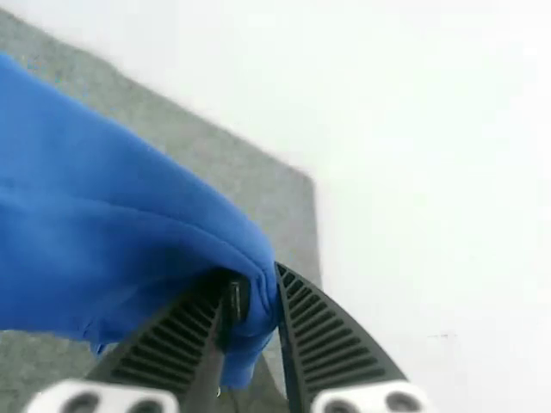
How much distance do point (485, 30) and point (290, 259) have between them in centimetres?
38.9

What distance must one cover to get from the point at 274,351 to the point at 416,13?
1.454ft

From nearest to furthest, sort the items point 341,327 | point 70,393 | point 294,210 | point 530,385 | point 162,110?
point 70,393, point 341,327, point 530,385, point 162,110, point 294,210

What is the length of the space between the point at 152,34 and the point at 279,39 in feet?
0.514

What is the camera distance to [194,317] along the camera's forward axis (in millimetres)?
103

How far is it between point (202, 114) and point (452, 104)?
14.25 inches

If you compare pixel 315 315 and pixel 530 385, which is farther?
pixel 530 385

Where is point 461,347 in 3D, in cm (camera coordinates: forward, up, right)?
(48.6, -17.5, 22.2)

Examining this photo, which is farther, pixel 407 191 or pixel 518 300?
pixel 407 191

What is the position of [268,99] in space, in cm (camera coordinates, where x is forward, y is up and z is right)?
(57.0, 15.8, -2.2)

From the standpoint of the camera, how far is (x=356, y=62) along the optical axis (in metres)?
0.517

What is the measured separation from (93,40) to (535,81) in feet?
1.798

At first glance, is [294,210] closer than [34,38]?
No

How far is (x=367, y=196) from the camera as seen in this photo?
25.25 inches

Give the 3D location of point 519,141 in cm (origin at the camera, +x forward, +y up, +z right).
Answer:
(48.3, 8.1, 29.3)

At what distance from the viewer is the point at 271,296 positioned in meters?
0.124

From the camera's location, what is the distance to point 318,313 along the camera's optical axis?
0.104 meters

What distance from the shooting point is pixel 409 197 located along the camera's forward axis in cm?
58.5

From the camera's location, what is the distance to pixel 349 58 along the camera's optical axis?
20.10 inches

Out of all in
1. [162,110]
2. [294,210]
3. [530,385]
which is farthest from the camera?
[294,210]

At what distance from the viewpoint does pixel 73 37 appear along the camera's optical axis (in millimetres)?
467

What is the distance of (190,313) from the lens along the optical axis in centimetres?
10.4

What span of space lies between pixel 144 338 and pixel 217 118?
0.527 metres
